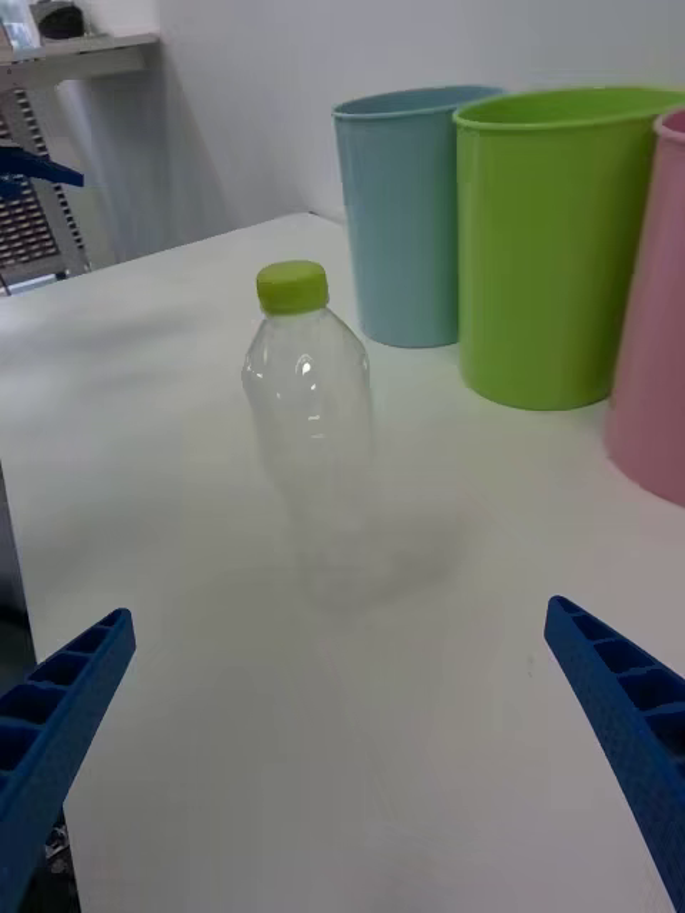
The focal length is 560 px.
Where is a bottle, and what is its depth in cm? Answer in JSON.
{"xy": [306, 385], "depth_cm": 25.4}
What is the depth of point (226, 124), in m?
1.223
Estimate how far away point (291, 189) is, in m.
1.095
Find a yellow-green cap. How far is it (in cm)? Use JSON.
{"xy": [288, 287], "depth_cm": 23.8}
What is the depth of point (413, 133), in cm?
46.6
